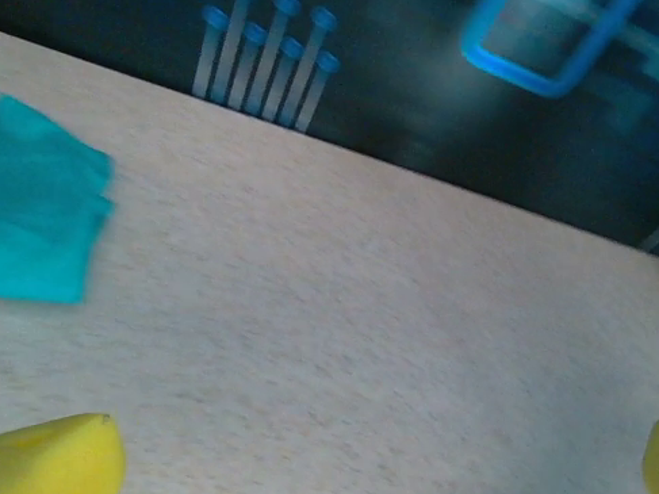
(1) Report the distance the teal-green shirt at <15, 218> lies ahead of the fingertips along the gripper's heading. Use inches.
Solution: 8.5 inches.
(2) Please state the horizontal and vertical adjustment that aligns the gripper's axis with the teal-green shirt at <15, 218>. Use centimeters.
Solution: 22.2 centimeters left, 5.2 centimeters down.
